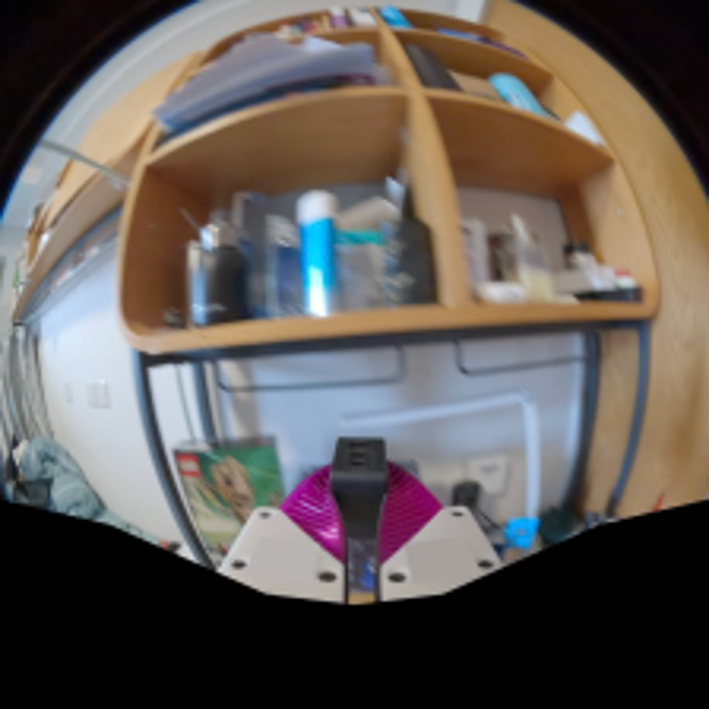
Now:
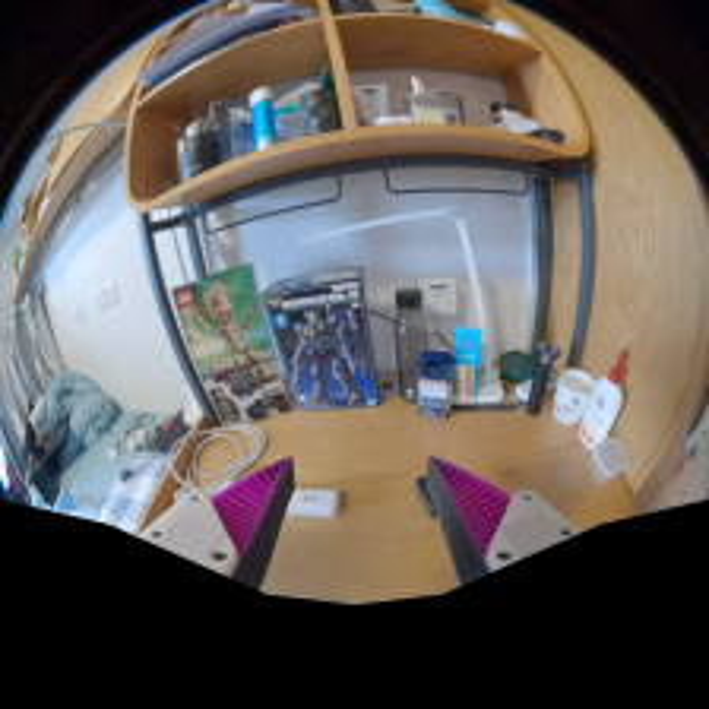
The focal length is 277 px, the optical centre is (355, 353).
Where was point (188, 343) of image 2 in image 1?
[191, 512]
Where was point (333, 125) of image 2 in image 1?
[426, 292]
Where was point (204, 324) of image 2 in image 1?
[212, 500]
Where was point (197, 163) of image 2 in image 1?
[216, 300]
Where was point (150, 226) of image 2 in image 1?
[145, 358]
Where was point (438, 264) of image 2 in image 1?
[487, 439]
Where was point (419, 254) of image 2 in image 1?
[468, 431]
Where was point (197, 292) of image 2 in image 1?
[205, 464]
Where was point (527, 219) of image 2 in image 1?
[575, 375]
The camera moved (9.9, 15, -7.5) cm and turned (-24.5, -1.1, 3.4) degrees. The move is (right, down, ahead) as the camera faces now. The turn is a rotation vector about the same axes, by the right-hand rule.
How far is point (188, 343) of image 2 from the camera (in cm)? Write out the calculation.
Same point in image 1: (191, 512)
Lens distortion: too large to triangulate
Depth ≈ 54.6 cm
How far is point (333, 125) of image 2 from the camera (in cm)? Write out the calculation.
Same point in image 1: (426, 292)
Lens distortion: too large to triangulate
Depth ≈ 29.1 cm
